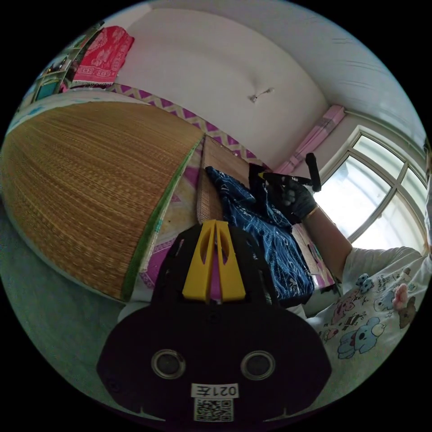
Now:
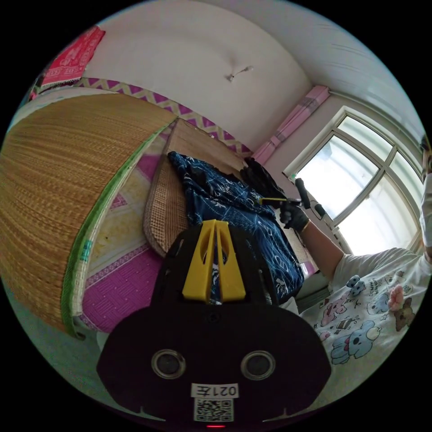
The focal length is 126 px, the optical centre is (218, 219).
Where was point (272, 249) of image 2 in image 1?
[287, 256]
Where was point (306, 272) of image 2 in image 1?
[317, 283]
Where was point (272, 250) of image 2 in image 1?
[287, 257]
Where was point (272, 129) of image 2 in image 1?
[291, 149]
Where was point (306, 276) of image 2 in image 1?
[316, 286]
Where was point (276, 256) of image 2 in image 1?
[290, 262]
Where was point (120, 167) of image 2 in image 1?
[174, 173]
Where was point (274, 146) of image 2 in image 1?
[293, 165]
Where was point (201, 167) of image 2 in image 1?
[230, 182]
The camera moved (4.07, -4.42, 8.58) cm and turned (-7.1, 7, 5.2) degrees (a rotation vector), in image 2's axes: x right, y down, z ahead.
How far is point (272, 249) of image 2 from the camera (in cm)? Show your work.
Match in image 1: (287, 256)
Lens distortion: too large to triangulate
Estimated depth ≈ 44.1 cm
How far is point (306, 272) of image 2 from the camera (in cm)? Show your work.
Match in image 1: (317, 283)
Lens distortion: too large to triangulate
Estimated depth ≈ 55.7 cm
